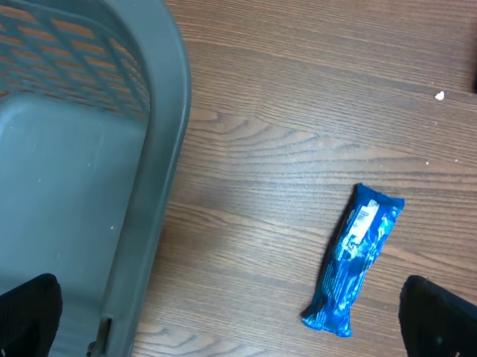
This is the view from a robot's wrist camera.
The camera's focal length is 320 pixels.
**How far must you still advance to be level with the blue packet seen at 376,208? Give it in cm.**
26.0 cm or so.

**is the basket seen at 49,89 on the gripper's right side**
Nope

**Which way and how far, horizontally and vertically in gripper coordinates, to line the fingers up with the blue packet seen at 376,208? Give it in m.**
Go 0.180 m right and 0.129 m down.

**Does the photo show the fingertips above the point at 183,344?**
Yep.

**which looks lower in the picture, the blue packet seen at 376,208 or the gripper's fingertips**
In the picture, the gripper's fingertips appear lower than the blue packet seen at 376,208.

